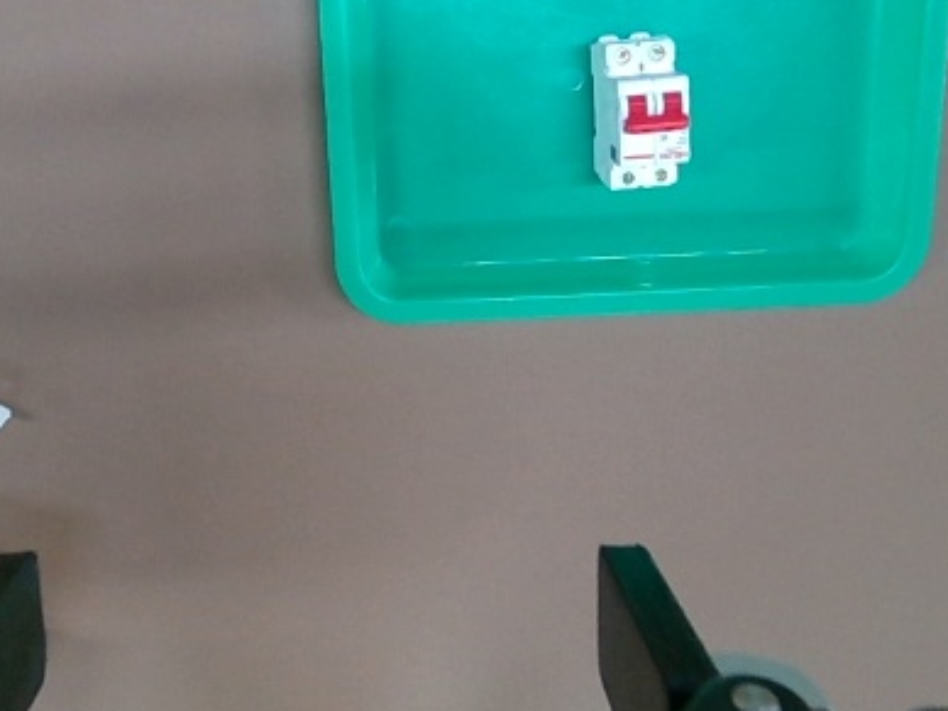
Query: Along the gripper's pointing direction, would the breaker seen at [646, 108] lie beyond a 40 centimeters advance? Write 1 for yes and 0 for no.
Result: 0
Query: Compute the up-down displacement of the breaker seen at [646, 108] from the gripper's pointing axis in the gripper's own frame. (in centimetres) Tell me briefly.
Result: Moving 8.0 centimeters up aligns it.
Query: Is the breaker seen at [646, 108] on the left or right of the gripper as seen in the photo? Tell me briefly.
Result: Easy: right.
